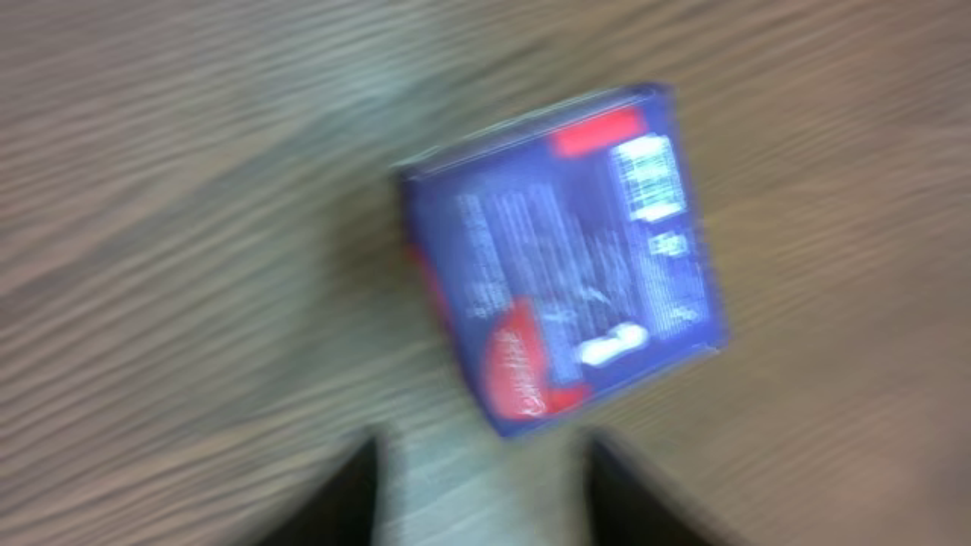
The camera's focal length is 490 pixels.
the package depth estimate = 186 mm
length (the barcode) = 33 mm
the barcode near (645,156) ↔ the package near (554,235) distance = 48 mm
